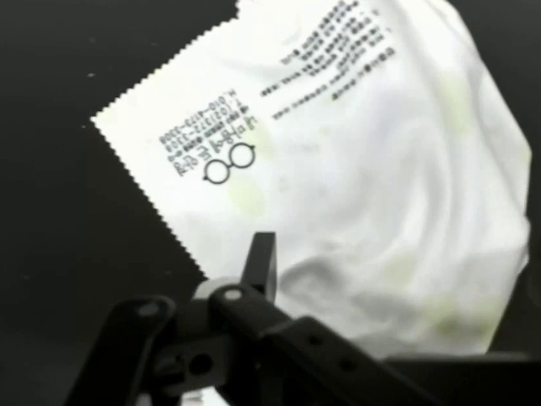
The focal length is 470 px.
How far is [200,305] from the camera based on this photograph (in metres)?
0.120

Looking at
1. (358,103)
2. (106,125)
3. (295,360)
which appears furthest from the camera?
(106,125)

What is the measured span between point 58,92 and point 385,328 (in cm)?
16.0

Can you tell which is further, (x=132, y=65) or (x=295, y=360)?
(x=132, y=65)

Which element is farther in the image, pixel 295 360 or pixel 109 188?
pixel 109 188

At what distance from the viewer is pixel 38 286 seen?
225 millimetres

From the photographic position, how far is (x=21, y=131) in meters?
0.206

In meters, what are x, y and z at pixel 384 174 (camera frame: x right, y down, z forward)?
(0.043, -0.011, 0.177)

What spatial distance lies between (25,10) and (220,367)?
158 millimetres

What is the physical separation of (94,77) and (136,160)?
35mm

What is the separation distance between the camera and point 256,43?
17.7 centimetres

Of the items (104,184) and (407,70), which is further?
(104,184)

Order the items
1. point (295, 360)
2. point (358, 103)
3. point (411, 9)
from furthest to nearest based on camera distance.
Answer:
point (358, 103) > point (411, 9) > point (295, 360)

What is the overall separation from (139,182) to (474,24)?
14.3cm

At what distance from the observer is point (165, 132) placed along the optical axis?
0.194 meters

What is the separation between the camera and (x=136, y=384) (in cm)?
8.8

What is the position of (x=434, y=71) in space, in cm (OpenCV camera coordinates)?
(5.6, -4.5, 15.6)

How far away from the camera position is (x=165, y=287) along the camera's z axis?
214 millimetres

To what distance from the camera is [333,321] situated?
192 mm

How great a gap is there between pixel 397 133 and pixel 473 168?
0.098 feet

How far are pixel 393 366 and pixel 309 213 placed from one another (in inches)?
4.10

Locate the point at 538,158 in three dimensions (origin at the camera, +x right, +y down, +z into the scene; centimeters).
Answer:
(10.1, -1.7, 17.0)

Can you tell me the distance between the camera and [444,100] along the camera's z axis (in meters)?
0.158
